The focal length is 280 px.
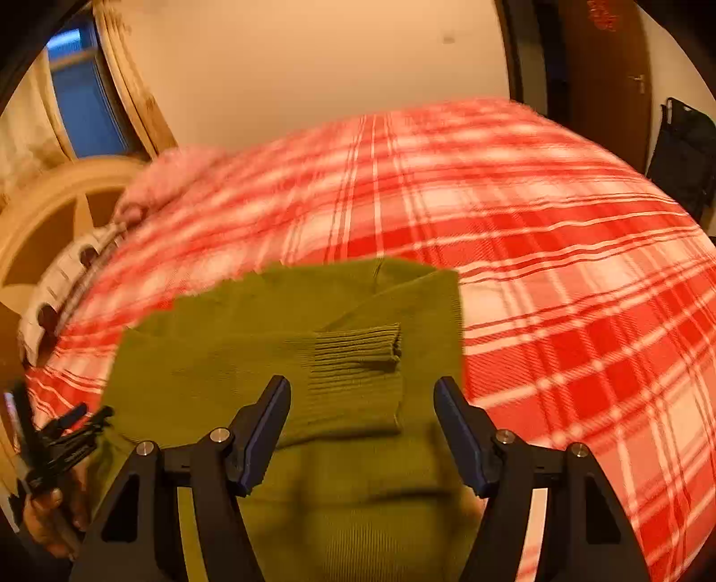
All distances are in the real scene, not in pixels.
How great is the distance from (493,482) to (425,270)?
7.39 inches

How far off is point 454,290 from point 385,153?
0.424m

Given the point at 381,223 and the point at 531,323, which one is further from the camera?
the point at 381,223

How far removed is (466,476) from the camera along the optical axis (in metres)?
0.071

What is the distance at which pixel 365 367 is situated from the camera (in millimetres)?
179

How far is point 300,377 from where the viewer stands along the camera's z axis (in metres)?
0.189

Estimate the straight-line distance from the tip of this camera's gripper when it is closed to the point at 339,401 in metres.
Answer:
0.046

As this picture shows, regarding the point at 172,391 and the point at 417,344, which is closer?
the point at 417,344

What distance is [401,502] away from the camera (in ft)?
0.393

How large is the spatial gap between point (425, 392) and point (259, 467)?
113 mm

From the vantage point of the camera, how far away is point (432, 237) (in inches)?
10.72

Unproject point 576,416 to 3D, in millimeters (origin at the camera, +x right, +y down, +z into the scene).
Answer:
(140, 71, 128)

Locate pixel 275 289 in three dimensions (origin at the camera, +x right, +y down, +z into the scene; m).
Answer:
(-0.088, -0.019, 0.274)

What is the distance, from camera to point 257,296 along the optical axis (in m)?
0.279

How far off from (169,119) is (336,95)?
1.106 metres

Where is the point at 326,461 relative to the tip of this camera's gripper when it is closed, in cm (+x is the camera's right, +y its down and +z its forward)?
(-2.2, 5.5, 1.6)

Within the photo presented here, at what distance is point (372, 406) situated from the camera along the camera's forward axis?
158 mm

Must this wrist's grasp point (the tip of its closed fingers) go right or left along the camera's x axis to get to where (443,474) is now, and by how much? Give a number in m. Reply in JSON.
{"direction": "right", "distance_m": 0.043}

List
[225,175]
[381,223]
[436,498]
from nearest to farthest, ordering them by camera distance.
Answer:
[436,498] → [381,223] → [225,175]

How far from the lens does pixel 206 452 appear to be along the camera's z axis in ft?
0.215

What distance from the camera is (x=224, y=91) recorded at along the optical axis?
113.4 centimetres

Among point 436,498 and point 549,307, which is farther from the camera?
point 549,307

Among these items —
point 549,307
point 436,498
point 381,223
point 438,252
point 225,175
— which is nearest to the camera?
point 436,498

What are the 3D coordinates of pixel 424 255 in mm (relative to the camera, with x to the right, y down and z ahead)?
(61, -50, 256)

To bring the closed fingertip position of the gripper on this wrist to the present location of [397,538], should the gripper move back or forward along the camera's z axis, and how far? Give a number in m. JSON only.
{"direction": "back", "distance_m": 0.022}

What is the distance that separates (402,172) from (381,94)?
1.556 metres

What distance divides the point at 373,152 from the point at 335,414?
1.765 feet
